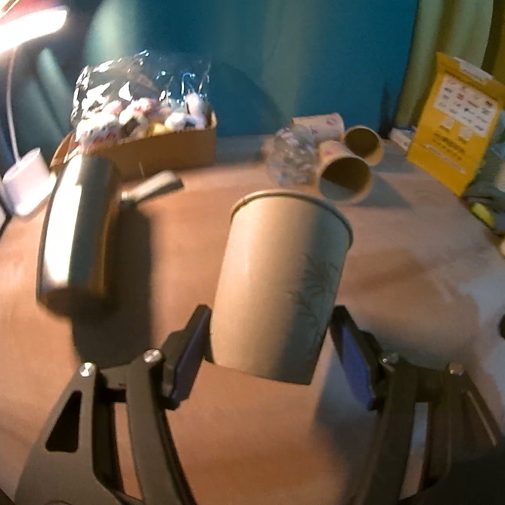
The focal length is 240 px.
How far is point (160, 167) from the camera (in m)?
0.30
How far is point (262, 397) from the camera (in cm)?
15.0
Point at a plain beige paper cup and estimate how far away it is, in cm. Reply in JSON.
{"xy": [289, 241], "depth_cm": 9.8}
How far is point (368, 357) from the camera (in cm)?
7.4
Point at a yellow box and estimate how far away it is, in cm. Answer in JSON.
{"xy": [450, 160], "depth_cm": 33.7}
